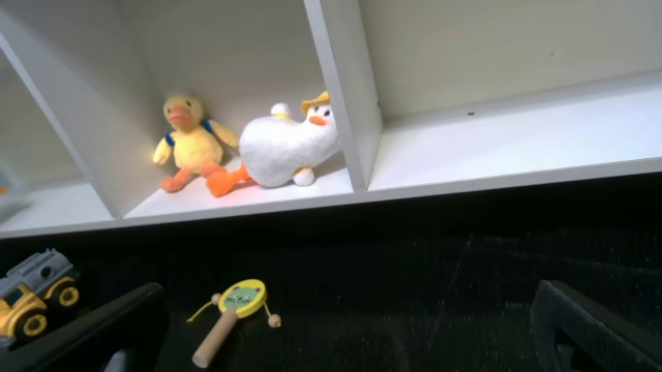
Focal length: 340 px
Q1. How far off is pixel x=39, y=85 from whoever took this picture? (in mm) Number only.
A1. 351

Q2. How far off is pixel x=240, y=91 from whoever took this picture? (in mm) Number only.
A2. 471

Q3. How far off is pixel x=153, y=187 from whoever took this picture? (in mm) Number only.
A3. 468

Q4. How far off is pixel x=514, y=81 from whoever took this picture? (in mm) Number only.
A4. 426

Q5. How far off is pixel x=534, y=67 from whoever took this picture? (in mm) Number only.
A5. 415

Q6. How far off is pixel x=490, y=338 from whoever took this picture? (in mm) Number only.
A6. 254

